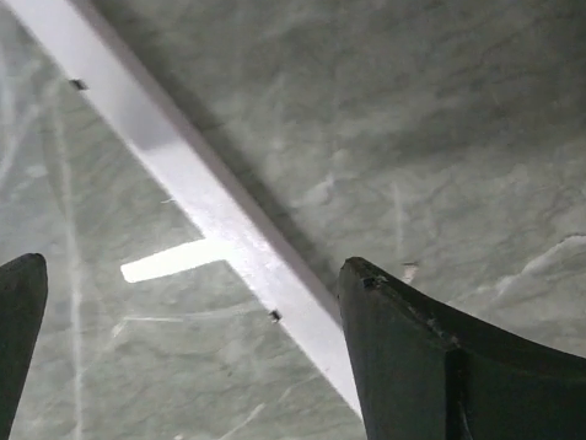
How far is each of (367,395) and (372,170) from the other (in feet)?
0.269

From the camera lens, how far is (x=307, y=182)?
0.617 ft

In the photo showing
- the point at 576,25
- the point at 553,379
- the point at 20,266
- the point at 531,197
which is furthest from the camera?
the point at 531,197

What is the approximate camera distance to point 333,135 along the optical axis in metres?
0.181

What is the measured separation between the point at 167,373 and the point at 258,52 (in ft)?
0.460

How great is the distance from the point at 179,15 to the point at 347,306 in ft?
0.341

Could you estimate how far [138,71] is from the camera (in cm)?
17.4

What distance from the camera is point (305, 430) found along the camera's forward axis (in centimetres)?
23.5

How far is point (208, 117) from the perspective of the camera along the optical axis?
18.0cm

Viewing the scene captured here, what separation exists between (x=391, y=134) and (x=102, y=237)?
4.49 inches

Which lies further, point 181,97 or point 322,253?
point 322,253

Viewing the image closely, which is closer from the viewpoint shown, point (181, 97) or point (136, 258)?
point (181, 97)

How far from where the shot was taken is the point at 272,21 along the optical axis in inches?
6.53

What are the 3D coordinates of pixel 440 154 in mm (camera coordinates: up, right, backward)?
(22, 47, -182)

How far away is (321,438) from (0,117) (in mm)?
186

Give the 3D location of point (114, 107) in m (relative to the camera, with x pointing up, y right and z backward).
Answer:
(0.040, -0.063, -0.180)

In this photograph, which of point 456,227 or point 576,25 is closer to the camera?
point 576,25

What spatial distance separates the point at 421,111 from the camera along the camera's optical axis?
0.578ft

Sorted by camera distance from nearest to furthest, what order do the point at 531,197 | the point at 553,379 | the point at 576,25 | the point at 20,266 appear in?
the point at 553,379
the point at 20,266
the point at 576,25
the point at 531,197

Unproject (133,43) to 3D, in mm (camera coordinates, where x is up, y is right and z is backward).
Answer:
(59, -53, -170)

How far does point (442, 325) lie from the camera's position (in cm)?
9.7

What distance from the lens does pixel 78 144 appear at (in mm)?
186

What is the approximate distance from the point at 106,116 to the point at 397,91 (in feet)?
0.325
